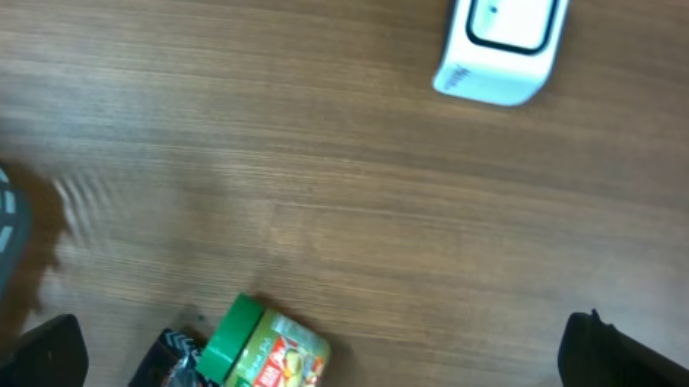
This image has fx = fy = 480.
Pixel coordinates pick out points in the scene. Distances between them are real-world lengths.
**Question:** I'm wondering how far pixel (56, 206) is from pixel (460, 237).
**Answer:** about 14.1 inches

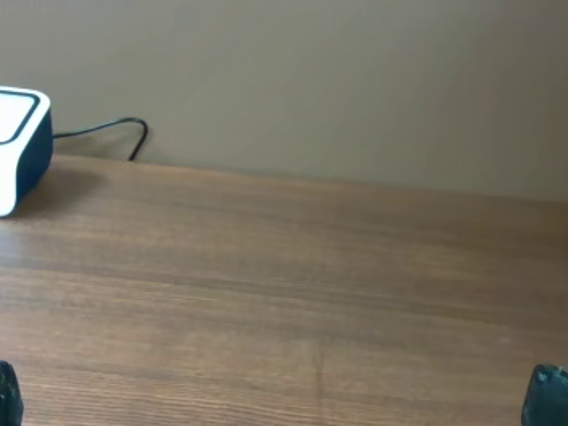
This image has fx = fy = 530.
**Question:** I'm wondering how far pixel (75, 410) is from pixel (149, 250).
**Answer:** about 7.0 inches

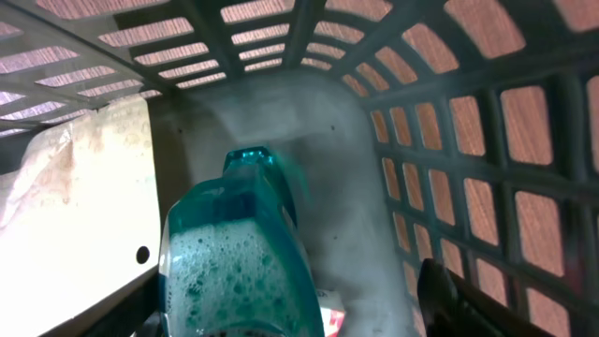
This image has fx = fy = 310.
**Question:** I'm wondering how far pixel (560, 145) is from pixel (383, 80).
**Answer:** about 3.1 inches

